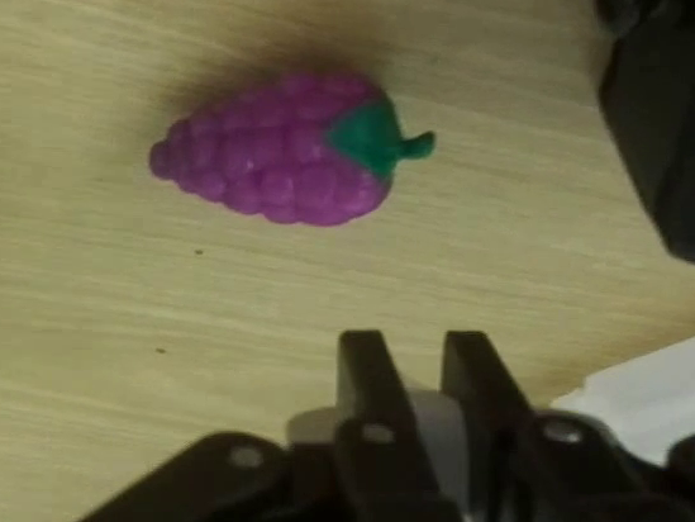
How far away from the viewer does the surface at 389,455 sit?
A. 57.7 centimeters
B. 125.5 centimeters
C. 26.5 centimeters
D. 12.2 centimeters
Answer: D
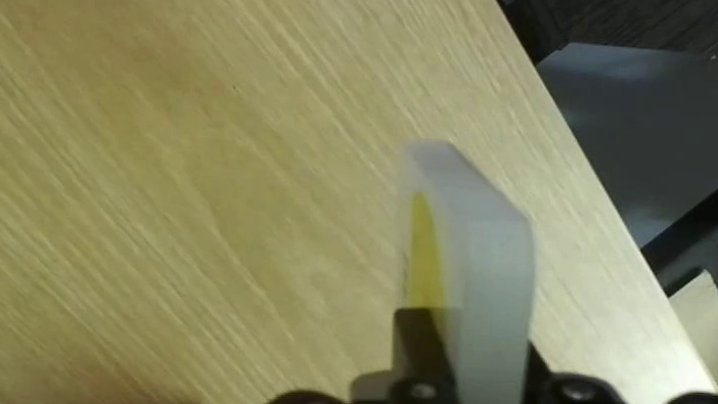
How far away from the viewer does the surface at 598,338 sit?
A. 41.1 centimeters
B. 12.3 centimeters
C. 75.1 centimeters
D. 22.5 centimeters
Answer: A
